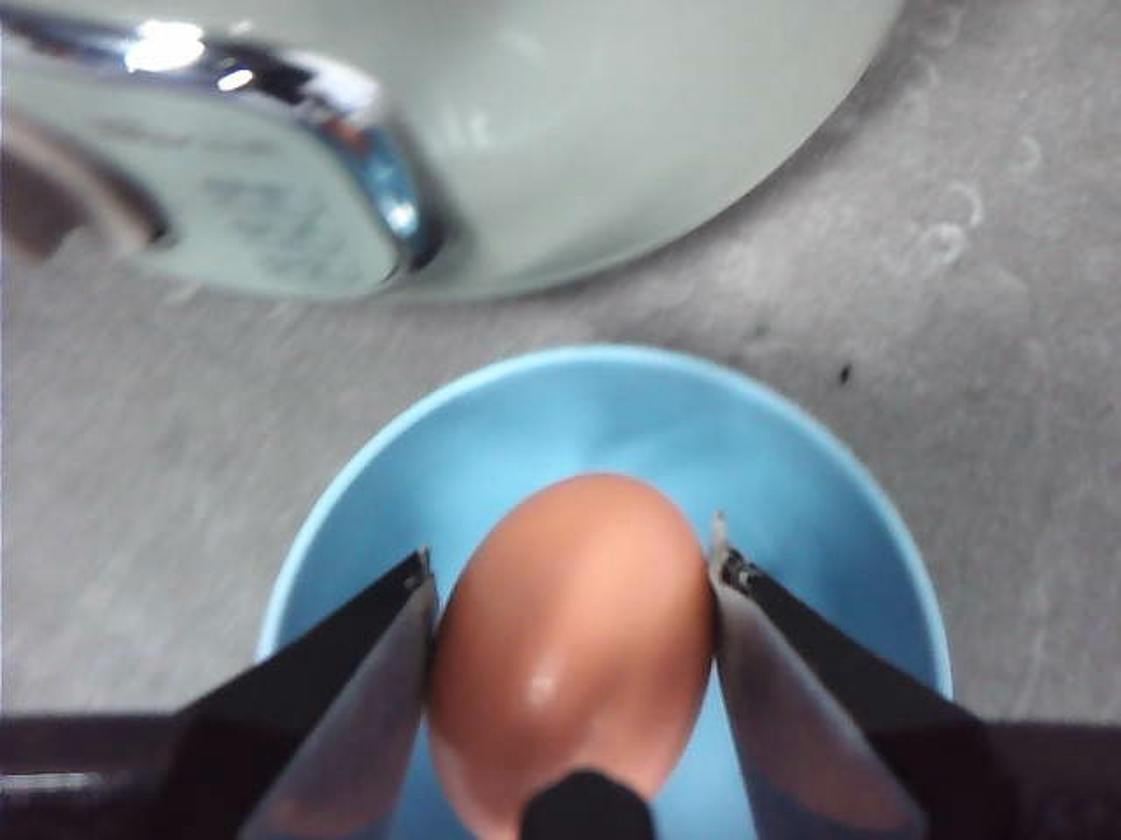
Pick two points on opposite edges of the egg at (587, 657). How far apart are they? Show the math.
Physical size ≈ 3.9 cm
Edges: (435, 657), (710, 657)
Apparent size = 710 − 435 = 275 px
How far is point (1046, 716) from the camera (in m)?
0.188
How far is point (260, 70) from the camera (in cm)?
9.6
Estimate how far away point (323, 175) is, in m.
0.112
